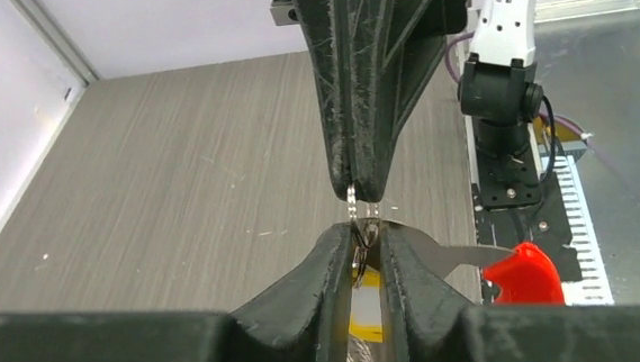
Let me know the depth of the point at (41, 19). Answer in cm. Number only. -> 90.9
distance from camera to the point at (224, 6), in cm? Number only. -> 85.3
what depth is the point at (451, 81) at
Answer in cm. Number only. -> 72.1
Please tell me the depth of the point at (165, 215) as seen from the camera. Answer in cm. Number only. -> 71.3
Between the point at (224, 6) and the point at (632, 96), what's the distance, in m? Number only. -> 0.658
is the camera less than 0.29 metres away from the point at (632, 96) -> no
